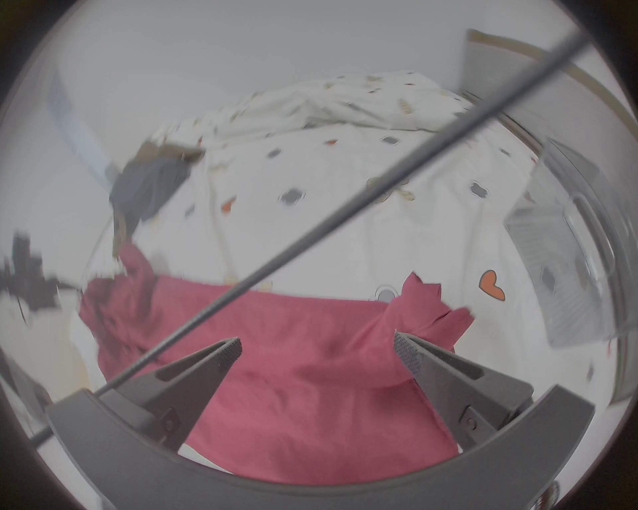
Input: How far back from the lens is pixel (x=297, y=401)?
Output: It's about 13.1 centimeters away.
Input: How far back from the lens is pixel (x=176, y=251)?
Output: It's about 28.9 centimeters away.
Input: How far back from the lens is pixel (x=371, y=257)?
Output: It's about 20.4 centimeters away.
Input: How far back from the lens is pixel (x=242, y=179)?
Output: It's about 35.9 centimeters away.
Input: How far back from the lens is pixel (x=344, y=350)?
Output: It's about 15.1 centimeters away.
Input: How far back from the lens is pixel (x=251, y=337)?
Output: It's about 17.4 centimeters away.
